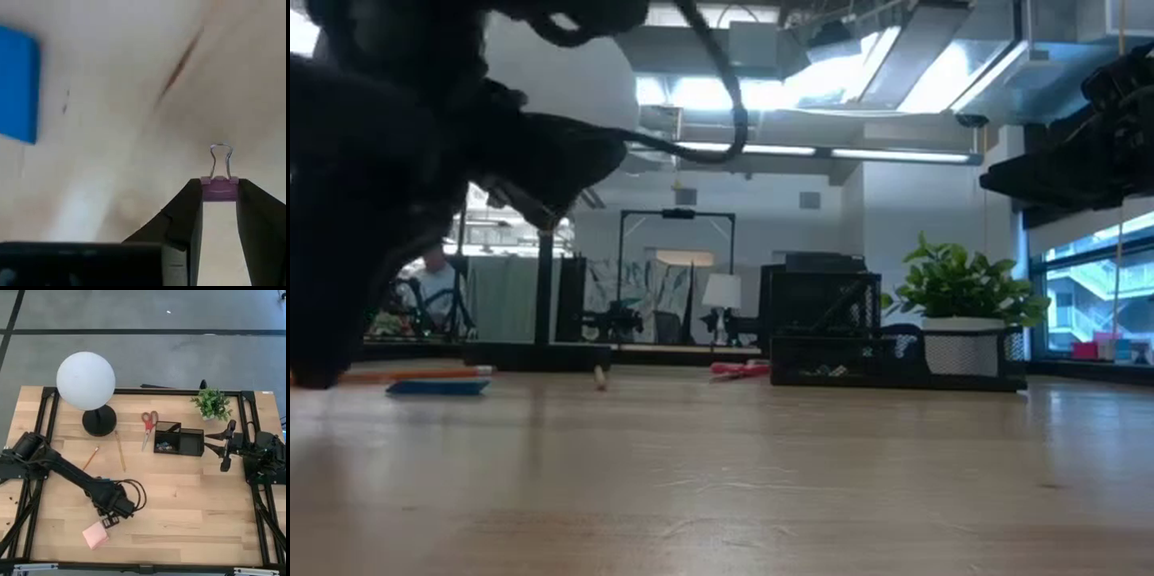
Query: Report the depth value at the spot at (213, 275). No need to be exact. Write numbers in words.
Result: fifteen centimetres
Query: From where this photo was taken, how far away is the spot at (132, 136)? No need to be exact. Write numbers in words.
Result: twelve centimetres
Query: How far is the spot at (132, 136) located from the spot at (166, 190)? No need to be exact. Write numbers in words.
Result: three centimetres
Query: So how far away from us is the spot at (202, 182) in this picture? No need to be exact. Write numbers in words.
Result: ten centimetres
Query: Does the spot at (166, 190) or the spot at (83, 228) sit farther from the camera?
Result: the spot at (83, 228)
